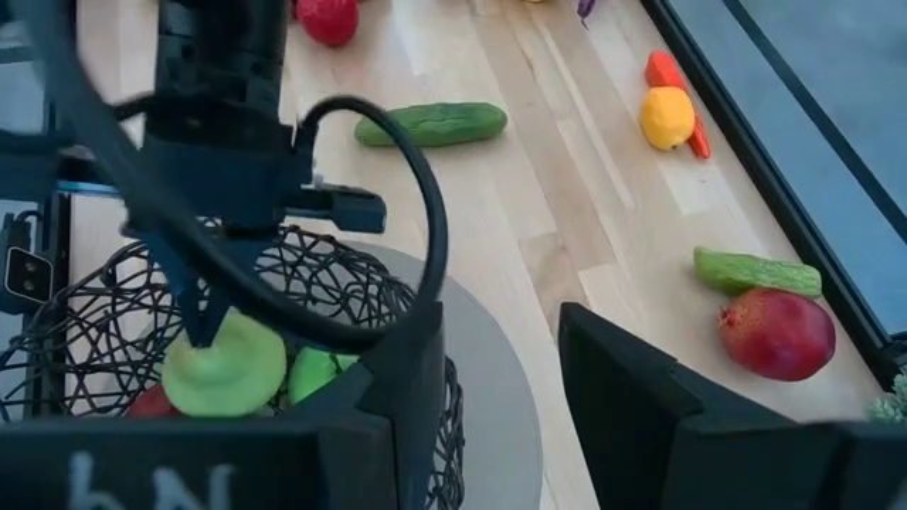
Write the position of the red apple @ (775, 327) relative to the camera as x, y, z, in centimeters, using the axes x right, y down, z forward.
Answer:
(27.0, 6.4, 37.7)
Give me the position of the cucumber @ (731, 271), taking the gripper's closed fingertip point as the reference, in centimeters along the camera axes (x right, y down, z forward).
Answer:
(25.6, 0.0, 32.4)
